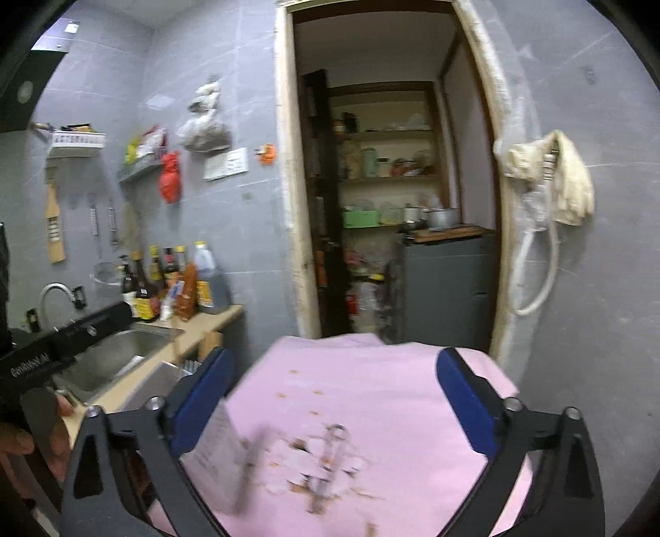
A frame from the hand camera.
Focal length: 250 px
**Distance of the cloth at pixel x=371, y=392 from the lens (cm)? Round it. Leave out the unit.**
40

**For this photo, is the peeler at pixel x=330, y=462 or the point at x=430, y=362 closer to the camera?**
peeler at pixel x=330, y=462

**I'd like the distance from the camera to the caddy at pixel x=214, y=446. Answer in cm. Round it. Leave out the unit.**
20

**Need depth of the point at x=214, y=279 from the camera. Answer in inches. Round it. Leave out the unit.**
31

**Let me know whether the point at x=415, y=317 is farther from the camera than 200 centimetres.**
nope

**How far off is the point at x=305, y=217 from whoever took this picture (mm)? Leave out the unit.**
807

